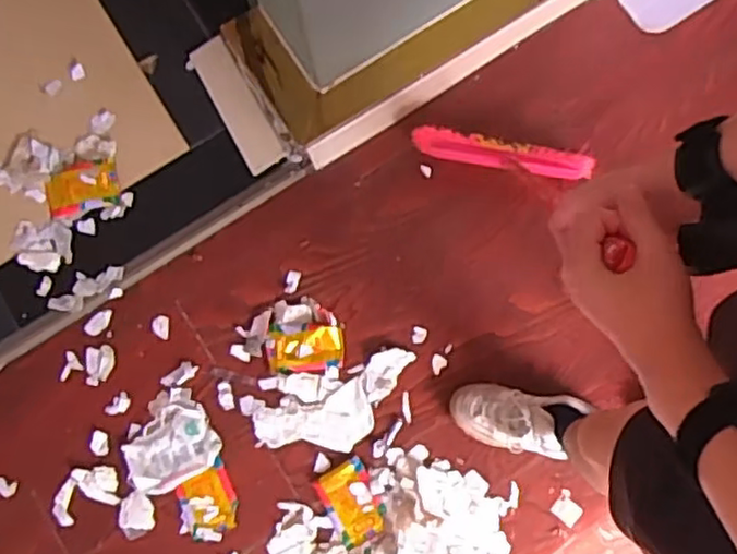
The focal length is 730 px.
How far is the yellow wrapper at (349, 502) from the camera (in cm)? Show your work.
Opposite edges: (334, 467), (372, 540)
True size ≈ 14.1 cm
Apparent size = sqrt((372 - 334)^2 + (540 - 467)^2) = 82 px
Depth = focal length * true size / apparent size = 730 * 14.1 / 82 = 125.5 cm
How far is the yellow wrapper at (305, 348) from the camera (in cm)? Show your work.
Opposite edges: (265, 351), (344, 346)
True size ≈ 14.2 cm
Apparent size = sqrt((344 - 265)^2 + (351 - 346)^2) = 79 px
Depth = focal length * true size / apparent size = 730 * 14.2 / 79 = 131.2 cm
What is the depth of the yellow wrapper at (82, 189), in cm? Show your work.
Opposite edges: (46, 202), (116, 171)
True size ≈ 14.5 cm
Apparent size = sqrt((116 - 46)^2 + (202 - 171)^2) = 77 px
Depth = focal length * true size / apparent size = 730 * 14.5 / 77 = 137.5 cm
